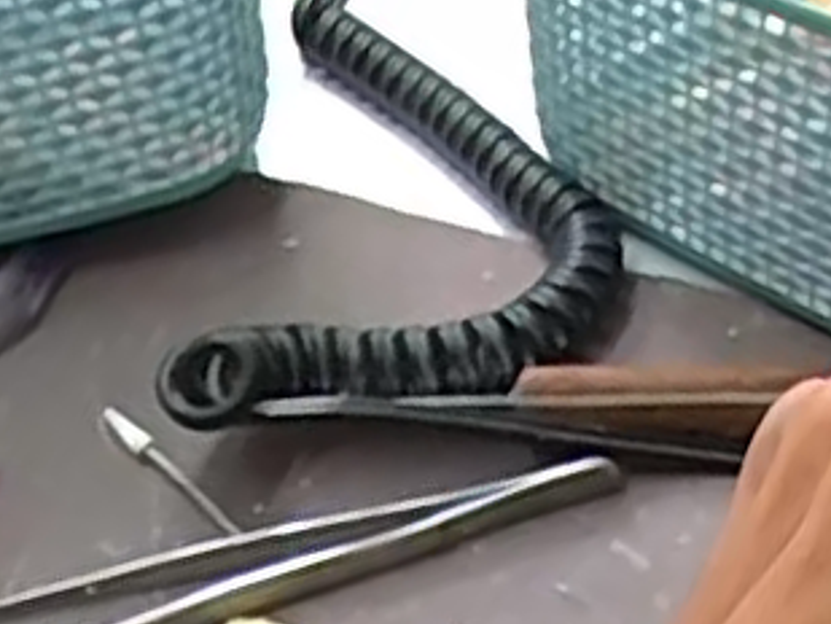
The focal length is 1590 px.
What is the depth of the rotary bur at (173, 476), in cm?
30.8
